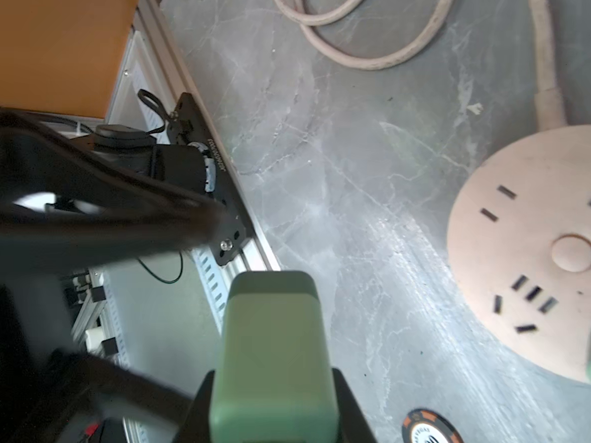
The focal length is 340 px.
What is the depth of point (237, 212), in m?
0.348
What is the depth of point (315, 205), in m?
0.280
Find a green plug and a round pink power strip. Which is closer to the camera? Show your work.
Green plug: at (274, 346), depth: about 7.8 cm
Round pink power strip: at (562, 256), depth: about 14.4 cm
Depths: 7.8 < 14.4
Closer: green plug
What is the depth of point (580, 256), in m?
0.140
